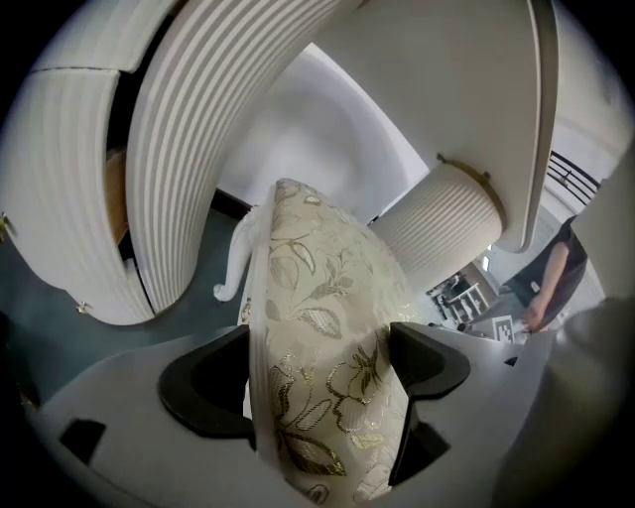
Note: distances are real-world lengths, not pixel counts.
A straight line from the spot at column 377, row 193 to the spot at column 199, row 157 would be 73.4 cm long.
A straight line from the spot at column 195, row 288 to the spot at column 421, row 227 would be 62.5 cm long.
A straight line from the spot at column 267, row 177 to the spot at column 254, row 128 would be 19.7 cm long.
In this image, the depth of the spot at column 199, row 157 is roughly 14.1 cm.
The depth of the spot at column 377, row 193 is 69.6 cm.
